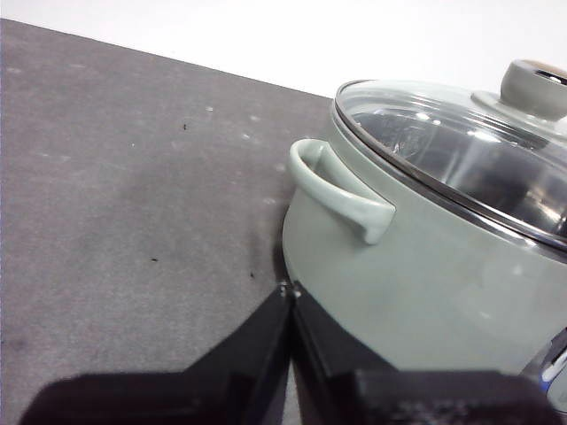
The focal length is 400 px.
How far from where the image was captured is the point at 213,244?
0.327m

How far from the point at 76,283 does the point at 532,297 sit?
10.23 inches

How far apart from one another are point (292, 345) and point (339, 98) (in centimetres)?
19.1

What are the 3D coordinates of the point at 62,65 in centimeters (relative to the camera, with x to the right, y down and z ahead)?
(-31.2, -20.1, 55.3)

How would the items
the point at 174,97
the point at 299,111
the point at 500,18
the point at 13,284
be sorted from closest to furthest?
the point at 13,284 < the point at 174,97 < the point at 299,111 < the point at 500,18

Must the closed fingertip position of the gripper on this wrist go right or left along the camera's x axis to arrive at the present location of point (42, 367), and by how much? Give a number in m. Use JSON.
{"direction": "left", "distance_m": 0.129}

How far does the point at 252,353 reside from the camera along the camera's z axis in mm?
85

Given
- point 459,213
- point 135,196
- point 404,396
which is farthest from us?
point 135,196

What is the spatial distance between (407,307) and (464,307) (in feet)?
0.095

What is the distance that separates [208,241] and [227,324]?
85mm

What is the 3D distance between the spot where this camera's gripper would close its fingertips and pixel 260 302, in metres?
0.163

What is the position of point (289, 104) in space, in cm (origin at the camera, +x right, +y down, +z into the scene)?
(-0.2, -18.2, 67.7)

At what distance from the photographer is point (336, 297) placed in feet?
0.816

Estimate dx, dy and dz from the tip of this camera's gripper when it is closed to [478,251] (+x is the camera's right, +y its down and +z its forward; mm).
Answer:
(87, -9, 53)

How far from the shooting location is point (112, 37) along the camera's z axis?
0.696 meters

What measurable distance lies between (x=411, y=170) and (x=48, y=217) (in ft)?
0.863

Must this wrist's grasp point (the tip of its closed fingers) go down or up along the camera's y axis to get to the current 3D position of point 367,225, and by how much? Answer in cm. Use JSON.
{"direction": "up", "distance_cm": 2.0}

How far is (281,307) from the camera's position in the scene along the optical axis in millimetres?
109

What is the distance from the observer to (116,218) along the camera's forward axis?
322 mm

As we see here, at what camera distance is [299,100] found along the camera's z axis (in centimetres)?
71.6

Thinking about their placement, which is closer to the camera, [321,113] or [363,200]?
[363,200]

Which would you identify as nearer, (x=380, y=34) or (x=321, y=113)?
(x=321, y=113)

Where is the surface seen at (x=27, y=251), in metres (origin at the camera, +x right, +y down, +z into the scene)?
(-0.177, 0.026, 0.271)

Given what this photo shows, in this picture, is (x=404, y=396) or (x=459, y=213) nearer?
(x=404, y=396)

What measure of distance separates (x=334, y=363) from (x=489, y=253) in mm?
132

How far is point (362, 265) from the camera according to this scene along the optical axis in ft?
0.745

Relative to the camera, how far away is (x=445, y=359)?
8.62 inches
